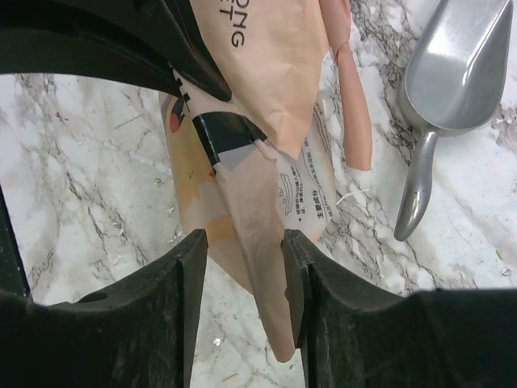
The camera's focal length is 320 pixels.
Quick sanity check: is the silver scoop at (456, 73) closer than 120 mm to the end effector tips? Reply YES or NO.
NO

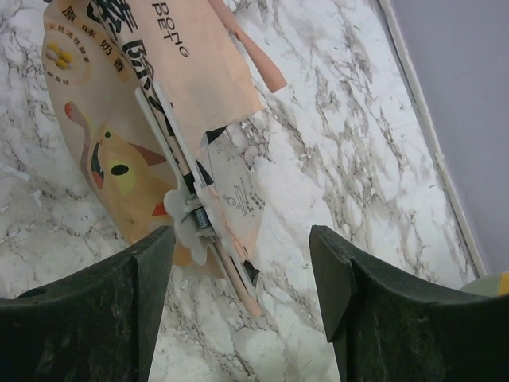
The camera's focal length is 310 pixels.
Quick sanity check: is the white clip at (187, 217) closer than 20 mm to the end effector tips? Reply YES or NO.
NO

